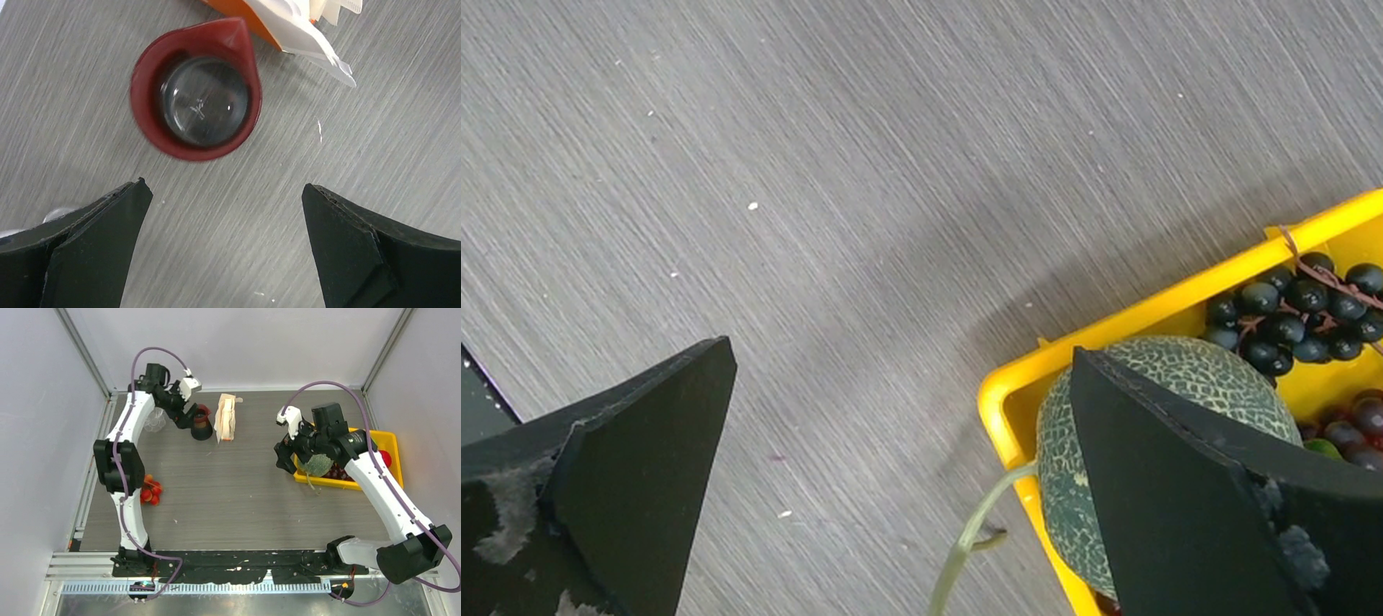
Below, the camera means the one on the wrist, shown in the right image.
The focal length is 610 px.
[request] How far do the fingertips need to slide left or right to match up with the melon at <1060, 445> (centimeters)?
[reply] right: 6.6
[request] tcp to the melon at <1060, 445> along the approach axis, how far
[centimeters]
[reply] 3.1
